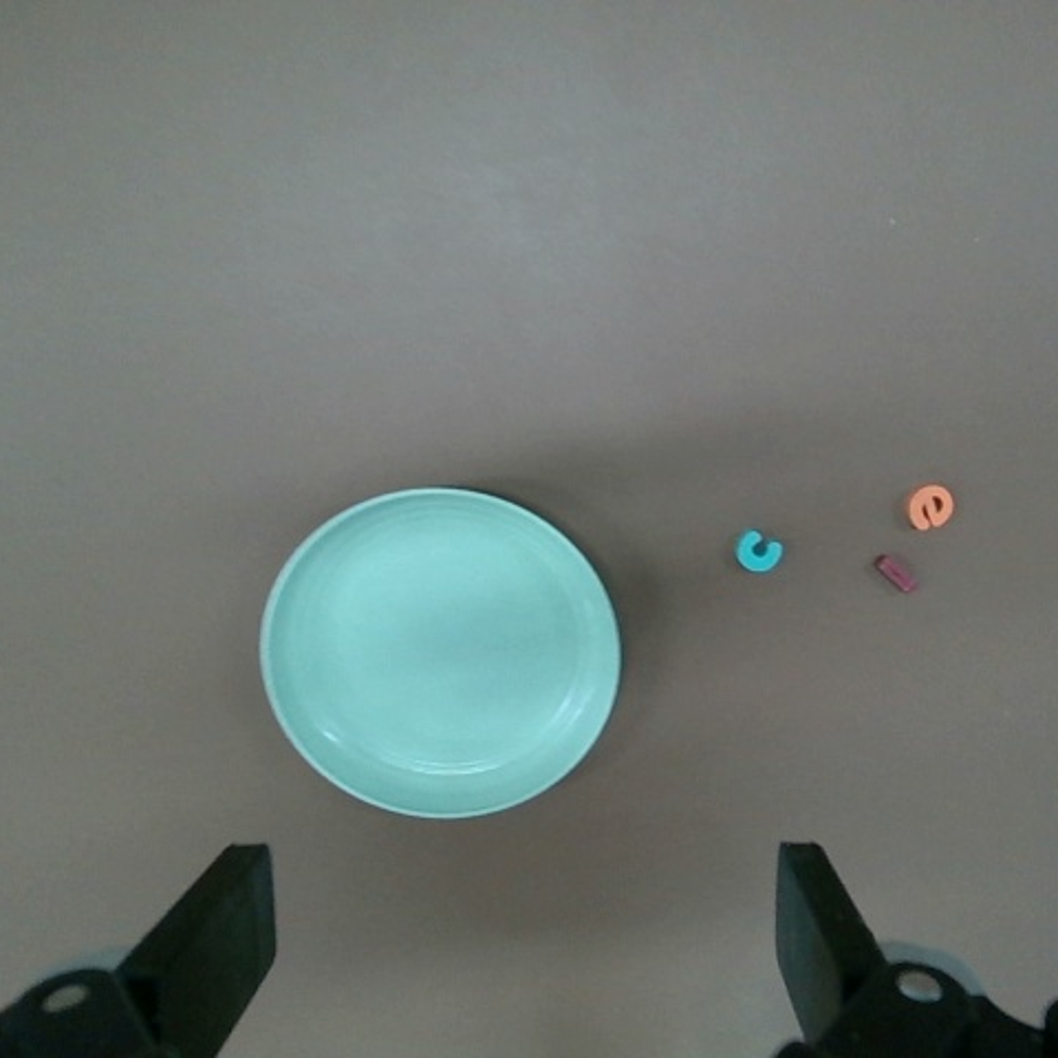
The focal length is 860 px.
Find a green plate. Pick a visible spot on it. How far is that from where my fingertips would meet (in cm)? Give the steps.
Where the fingertips would meet: at (528, 861), depth ≈ 16.4 cm
Green plate: at (439, 633), depth ≈ 49.4 cm
Ahead = object depth - fingertip depth = 49.4 - 16.4 = 33.0 cm
Right of the fingertips ≈ -7.2 cm
Down from the fingertips ≈ -0.7 cm
Straight-line distance = √(ahead² + right² + down²) = √(33.0² + (-7.2)² + (-0.7)²) = 33.8 cm
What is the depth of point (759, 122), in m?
0.438
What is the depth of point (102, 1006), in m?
0.101
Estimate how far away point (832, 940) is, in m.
0.117
